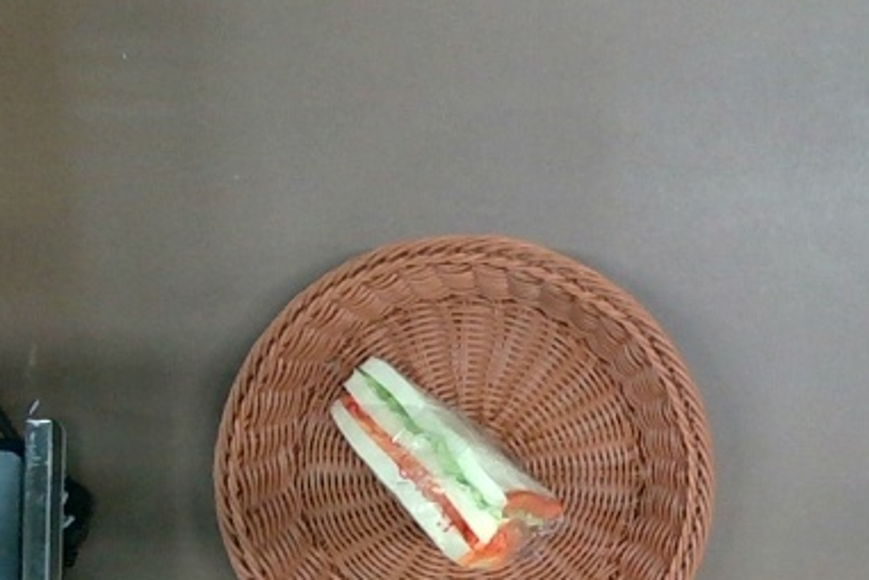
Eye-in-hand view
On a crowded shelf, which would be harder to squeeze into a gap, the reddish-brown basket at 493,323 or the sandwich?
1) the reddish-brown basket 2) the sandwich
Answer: 1
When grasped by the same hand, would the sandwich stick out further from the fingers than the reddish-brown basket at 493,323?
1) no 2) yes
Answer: 1
